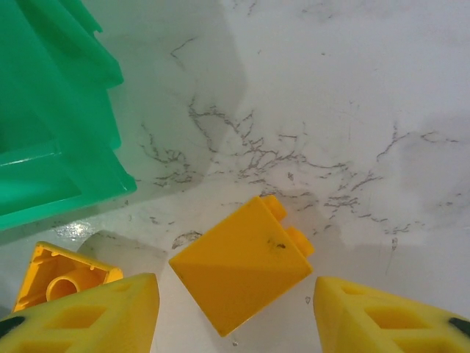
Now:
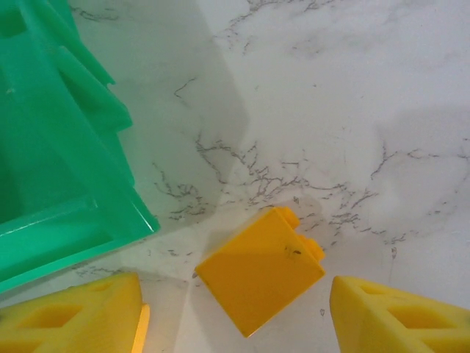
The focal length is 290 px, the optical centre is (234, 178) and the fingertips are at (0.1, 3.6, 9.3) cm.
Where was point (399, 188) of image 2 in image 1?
[408, 174]
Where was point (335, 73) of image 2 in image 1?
[347, 42]
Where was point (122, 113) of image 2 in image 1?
[111, 68]
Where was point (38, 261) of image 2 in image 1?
[6, 208]
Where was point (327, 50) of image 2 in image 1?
[341, 15]
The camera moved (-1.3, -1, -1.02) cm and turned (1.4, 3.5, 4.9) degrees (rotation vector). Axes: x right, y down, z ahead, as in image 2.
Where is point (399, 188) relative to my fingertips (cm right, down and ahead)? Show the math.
In image 1: (408, 174)
Lens distortion: small
Without the rotation = (408, 174) rotated by (-1.4, -3.5, -4.9) degrees = (384, 167)
Disparity in y = 167 - 188 = -21 px
Pixels from centre = 167 - 178 = -11 px
Depth = (focal length · move down - pixels from centre · move ahead) / disparity = (290 · (-1) - (-11) · (-1.02)) / (-21) = (-290 - 11.22) / (-21) = -301.22 / (-21) = 14.3 cm
Right of the camera = (x - centre x) · depth / focal length = (399 - 234) · 14.3 / 290 = 8.1 cm
Down from the camera = (y - centre y) · depth / focal length = (188 - 178) · 14.3 / 290 = 0.5 cm
From the fingertips = (right, down, depth) - fingertips = (8.1, 0.5, 14.3) - (0.1, 3.6, 9.3) = (8.0, -3.1, 5.0) cm
If I closed now, would that point be between the fingertips? no
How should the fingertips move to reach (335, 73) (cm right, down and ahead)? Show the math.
In image 1: (347, 42)
Lens distortion: small
Without the rotation = (347, 42) rotated by (-1.4, -3.5, -4.9) degrees = (315, 45)
Disparity in y = 45 - 73 = -28 px
Pixels from centre = 45 - 178 = -133 px
Depth = (focal length · move down - pixels from centre · move ahead) / disparity = (290 · (-1) - (-133) · (-1.02)) / (-28) = (-290 - 135.66) / (-28) = -425.66 / (-28) = 15.2 cm
Right of the camera = (x - centre x) · depth / focal length = (335 - 234) · 15.2 / 290 = 5.3 cm
Down from the camera = (y - centre y) · depth / focal length = (73 - 178) · 15.2 / 290 = -5.5 cm
From the fingertips = (right, down, depth) - fingertips = (5.3, -5.5, 15.2) - (0.1, 3.6, 9.3) = (5.2, -9.1, 5.9) cm
If I closed now, would that point be between the fingertips? no
